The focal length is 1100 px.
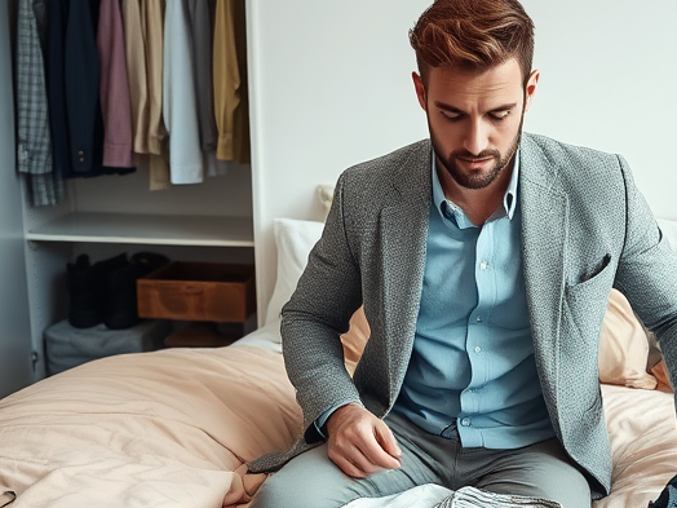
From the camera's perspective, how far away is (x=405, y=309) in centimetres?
184

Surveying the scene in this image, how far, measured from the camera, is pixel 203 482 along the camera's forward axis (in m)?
1.86

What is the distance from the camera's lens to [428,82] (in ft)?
5.74

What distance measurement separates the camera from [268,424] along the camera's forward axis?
222cm

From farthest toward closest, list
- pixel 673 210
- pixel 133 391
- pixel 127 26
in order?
pixel 127 26, pixel 673 210, pixel 133 391

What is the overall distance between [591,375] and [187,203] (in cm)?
255

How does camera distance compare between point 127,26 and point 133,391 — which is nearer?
point 133,391

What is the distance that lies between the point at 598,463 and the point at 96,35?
2.49 meters

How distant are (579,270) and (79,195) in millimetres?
2842

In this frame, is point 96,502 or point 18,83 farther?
point 18,83

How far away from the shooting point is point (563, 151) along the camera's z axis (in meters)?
1.90

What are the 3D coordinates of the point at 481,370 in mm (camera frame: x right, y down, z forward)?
(244, 199, 1856)

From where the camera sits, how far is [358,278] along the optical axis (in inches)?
78.6

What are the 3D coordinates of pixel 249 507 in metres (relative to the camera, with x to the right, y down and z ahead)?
(-0.13, 0.39, 1.68)

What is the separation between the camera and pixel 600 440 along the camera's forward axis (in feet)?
6.13

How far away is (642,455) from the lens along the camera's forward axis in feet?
6.55

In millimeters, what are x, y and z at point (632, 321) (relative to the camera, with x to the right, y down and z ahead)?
(688, 156, 2518)

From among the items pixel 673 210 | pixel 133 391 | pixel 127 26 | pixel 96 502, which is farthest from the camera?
pixel 127 26

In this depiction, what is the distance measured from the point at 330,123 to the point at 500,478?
169 cm

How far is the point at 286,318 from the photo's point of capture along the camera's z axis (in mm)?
2024

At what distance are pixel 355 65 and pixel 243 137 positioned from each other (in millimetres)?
590

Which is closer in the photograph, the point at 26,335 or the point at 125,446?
the point at 125,446

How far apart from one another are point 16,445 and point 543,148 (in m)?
1.07
